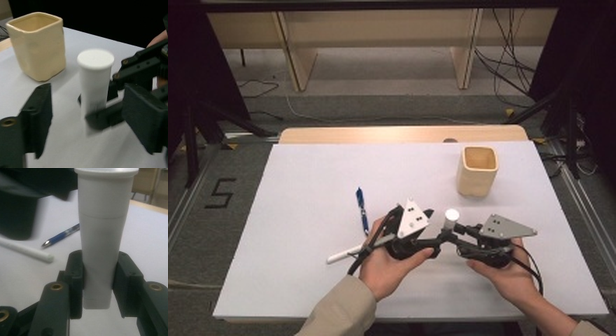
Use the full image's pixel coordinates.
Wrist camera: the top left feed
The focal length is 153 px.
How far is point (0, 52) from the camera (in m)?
0.420
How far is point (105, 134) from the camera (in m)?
0.228
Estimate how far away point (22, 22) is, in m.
0.299
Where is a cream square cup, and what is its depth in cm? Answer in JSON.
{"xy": [37, 45], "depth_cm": 25.5}
